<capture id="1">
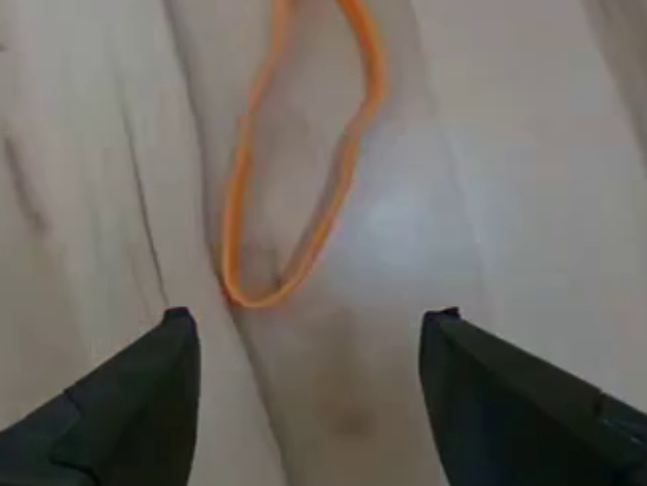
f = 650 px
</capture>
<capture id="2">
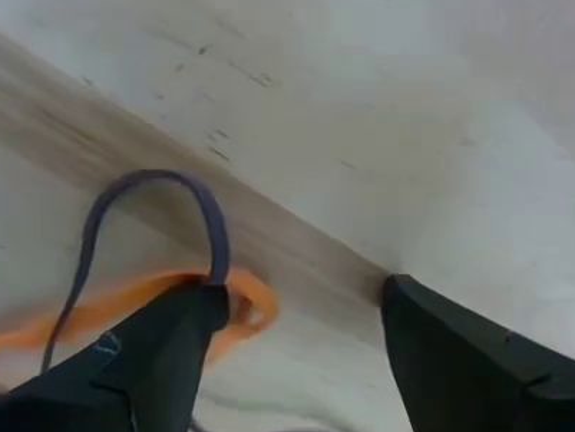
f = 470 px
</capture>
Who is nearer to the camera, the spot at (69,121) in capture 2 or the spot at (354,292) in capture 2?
That would be the spot at (69,121) in capture 2.
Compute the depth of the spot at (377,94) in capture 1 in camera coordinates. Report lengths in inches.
About 5.7 inches from the camera.
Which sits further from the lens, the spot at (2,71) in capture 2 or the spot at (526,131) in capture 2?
Probably the spot at (526,131) in capture 2.
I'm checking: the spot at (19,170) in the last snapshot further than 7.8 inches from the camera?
Nope.
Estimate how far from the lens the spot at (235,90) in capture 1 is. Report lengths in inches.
Roughly 5.5 inches.
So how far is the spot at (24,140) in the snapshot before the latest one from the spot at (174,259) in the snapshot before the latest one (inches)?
That's roughly 1.6 inches.
